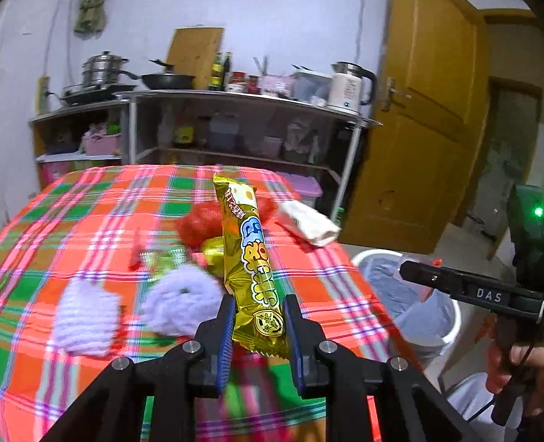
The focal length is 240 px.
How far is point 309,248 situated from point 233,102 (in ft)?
3.749

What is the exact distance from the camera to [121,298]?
19.4 centimetres

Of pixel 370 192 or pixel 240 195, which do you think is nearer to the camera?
pixel 240 195

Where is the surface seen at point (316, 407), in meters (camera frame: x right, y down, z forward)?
(0.036, 0.140, 0.136)

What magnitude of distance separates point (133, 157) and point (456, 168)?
1.834 m

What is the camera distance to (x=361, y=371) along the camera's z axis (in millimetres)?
60

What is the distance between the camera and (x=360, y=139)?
3.884ft

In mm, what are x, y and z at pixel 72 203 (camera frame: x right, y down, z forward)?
(-374, -43, 330)

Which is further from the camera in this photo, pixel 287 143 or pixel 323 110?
pixel 287 143

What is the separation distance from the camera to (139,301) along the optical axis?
0.651 ft

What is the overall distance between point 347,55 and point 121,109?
127.7 cm

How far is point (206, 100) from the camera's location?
1152mm

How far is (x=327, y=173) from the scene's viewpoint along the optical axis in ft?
4.479

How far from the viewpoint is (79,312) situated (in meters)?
0.124

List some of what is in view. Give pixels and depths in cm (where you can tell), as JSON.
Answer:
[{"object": "plaid-covered table", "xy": [52, 240]}, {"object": "long gold snack wrapper", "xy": [248, 255], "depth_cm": 13.0}]

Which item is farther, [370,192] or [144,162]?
[370,192]

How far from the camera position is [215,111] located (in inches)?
46.95

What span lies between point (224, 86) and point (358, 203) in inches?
38.79
